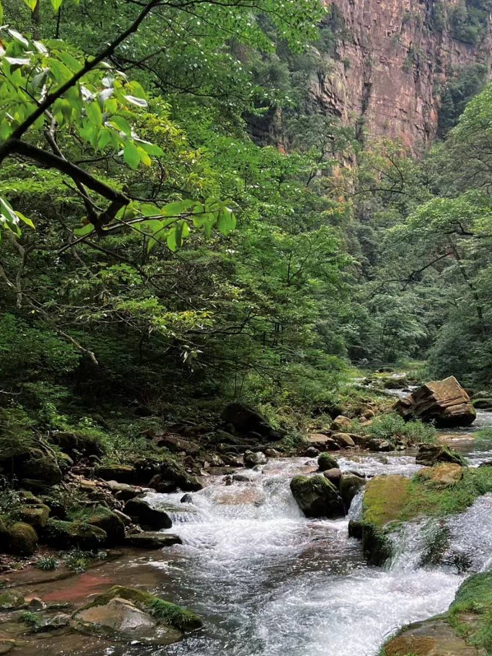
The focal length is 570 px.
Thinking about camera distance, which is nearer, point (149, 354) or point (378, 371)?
point (149, 354)

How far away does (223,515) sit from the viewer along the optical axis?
9885 mm

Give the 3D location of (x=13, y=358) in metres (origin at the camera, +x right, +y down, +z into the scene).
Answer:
(-3.77, 0.52, 9.24)

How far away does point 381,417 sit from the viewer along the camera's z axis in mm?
17559

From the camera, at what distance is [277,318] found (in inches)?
572

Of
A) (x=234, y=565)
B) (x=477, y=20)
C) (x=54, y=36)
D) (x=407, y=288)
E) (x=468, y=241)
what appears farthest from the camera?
(x=477, y=20)

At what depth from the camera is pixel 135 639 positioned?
5375 mm

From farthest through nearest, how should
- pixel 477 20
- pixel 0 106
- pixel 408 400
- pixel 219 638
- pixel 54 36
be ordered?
pixel 477 20, pixel 408 400, pixel 54 36, pixel 219 638, pixel 0 106

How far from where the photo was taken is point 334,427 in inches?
678

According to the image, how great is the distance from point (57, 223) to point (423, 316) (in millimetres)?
31378

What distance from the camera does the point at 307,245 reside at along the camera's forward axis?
15.7 meters

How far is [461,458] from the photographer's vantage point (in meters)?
11.3

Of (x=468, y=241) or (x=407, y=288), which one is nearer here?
(x=468, y=241)

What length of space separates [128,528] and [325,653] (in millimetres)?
4542

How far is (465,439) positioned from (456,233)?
14252mm

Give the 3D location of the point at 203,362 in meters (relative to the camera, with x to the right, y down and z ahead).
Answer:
(-1.11, 0.94, 14.87)

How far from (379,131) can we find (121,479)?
51.8m

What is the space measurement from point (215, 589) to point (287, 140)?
37.4 m

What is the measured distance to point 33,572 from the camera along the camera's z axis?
7021 mm

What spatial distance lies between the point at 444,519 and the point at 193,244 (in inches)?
268

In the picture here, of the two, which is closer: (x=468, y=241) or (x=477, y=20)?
(x=468, y=241)

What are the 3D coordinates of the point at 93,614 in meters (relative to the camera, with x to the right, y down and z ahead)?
(-1.60, 3.01, 5.76)

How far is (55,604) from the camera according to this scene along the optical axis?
605 cm
